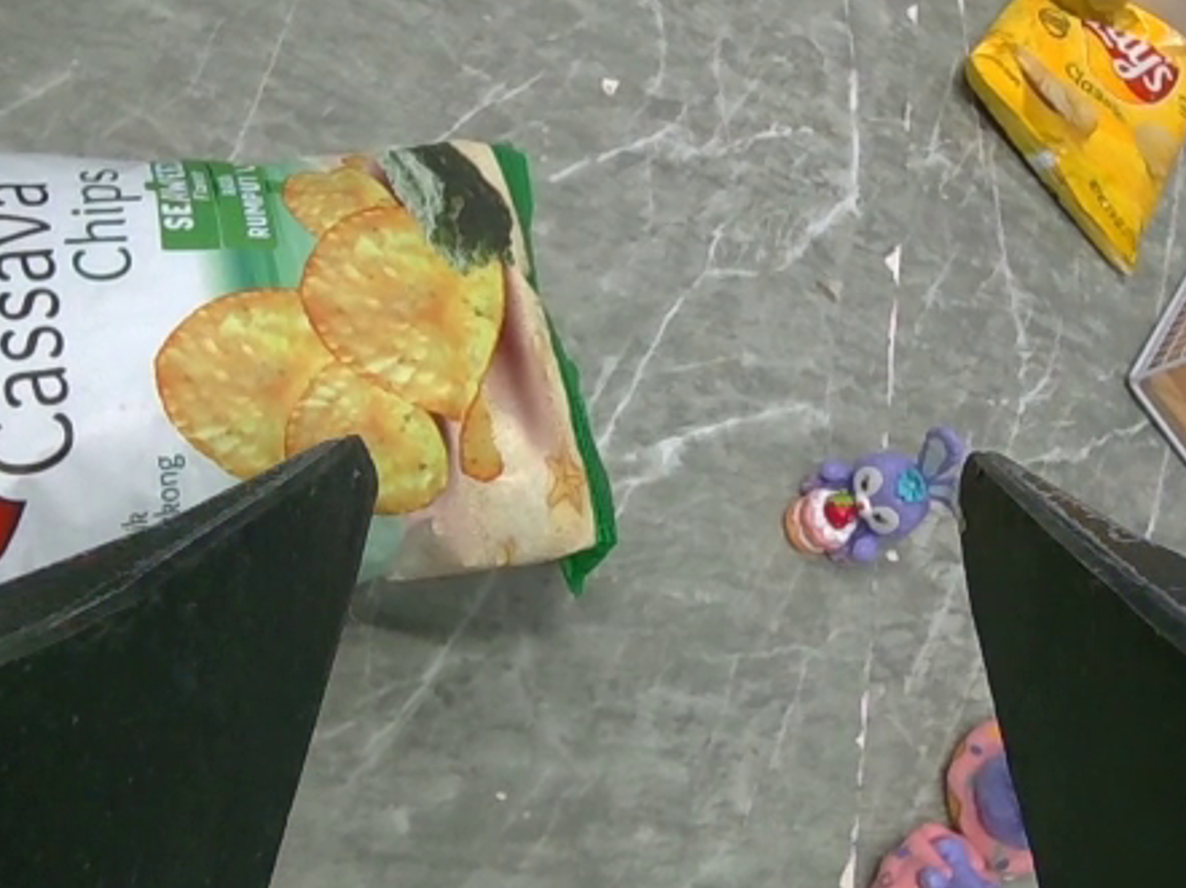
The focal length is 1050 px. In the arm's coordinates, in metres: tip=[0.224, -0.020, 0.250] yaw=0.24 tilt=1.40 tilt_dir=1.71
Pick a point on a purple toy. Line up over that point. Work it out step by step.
Purple toy: at (857, 508)
Where the gripper would land: (285, 700)
Gap right in the picture ~ 0.208 m
Gap up in the picture ~ 0.093 m
Picture right, in the arm's axes = (cos(yaw), sin(yaw)) = (cos(0.24), sin(0.24)) = (0.971, 0.238)
Picture up, in the arm's axes = (-sin(yaw), cos(yaw)) = (-0.238, 0.971)
Move = gap right * picture right + gap up * picture up = 0.208 * (0.971, 0.238) + 0.093 * (-0.238, 0.971) = (0.180, 0.140) m
Target = tip + move = (0.224, -0.020) + (0.180, 0.140) = (0.404, 0.120) m
Length of the move = sqrt(0.180**2 + 0.140**2) = 0.228 m
Lined up before the move (within 0.02 m)? 0.228 >= 0.02, so no
